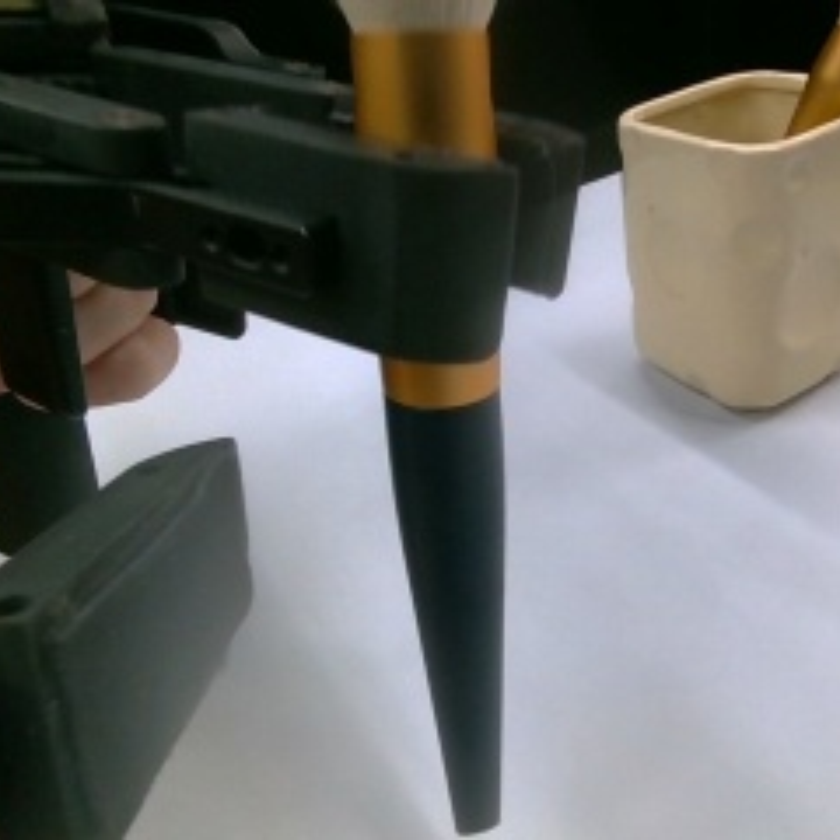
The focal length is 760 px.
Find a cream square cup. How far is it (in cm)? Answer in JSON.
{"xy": [757, 208], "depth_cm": 24.8}
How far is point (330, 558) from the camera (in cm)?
27.2
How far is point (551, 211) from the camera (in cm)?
9.0
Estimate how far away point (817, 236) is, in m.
0.262
